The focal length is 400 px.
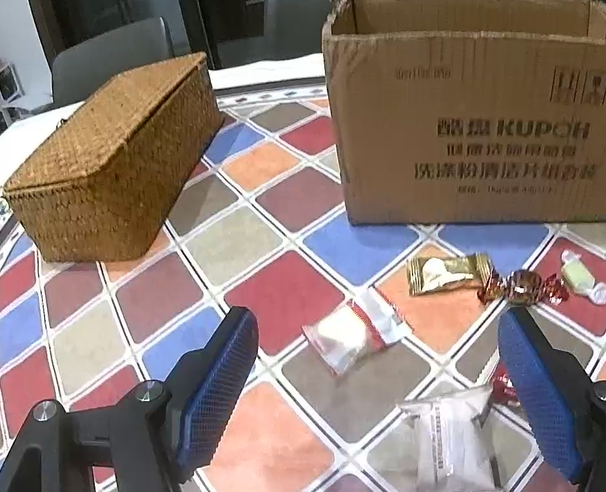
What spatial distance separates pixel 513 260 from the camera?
253 mm

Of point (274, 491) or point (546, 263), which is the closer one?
point (274, 491)

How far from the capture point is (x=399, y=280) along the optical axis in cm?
26.5

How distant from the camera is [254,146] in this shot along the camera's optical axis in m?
0.43

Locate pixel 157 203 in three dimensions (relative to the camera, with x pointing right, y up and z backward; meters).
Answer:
(-0.138, 0.037, -0.355)

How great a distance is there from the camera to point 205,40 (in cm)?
144.6

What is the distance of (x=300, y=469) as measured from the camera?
191 mm

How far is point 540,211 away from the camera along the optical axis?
25.7 centimetres

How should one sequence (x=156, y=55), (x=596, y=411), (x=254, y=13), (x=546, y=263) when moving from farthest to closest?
(x=254, y=13) → (x=156, y=55) → (x=546, y=263) → (x=596, y=411)

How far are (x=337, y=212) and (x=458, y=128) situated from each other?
0.13 metres

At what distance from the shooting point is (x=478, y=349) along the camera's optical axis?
215 mm

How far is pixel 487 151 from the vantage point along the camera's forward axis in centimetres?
23.0

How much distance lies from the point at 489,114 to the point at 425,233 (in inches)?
4.20

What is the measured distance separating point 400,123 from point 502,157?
73mm

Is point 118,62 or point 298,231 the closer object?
point 298,231

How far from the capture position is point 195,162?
42.7 cm

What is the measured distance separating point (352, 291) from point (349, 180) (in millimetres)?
77

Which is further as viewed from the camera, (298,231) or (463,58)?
(298,231)

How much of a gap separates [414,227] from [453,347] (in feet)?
0.35

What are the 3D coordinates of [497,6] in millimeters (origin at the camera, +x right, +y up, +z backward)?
(162, 208, -268)

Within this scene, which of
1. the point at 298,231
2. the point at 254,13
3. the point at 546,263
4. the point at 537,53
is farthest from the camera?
the point at 254,13

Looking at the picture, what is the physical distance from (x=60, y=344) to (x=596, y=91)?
1.426ft

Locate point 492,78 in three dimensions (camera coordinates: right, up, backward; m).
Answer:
(0.106, 0.095, -0.192)
